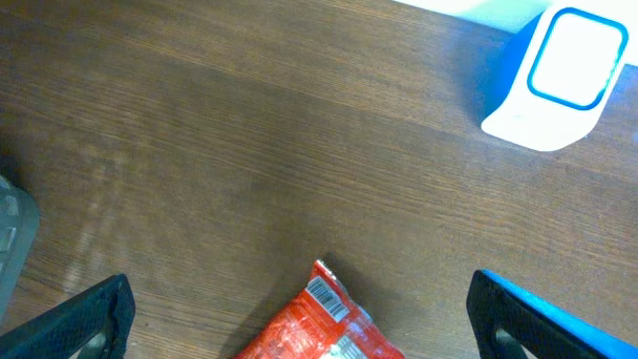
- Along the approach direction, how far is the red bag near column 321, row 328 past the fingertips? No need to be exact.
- 14 centimetres forward.
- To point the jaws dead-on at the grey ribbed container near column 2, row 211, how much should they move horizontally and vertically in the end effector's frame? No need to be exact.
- The gripper should go 25 centimetres left and 8 centimetres down.
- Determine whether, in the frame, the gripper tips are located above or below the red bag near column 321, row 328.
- The gripper tips appear above the red bag near column 321, row 328 in the frame.
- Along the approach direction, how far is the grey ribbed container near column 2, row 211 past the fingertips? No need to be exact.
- 17 centimetres forward.
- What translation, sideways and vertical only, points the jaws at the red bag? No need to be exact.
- About 2 centimetres right and 18 centimetres down.
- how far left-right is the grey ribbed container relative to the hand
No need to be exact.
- 25 centimetres left, roughly.
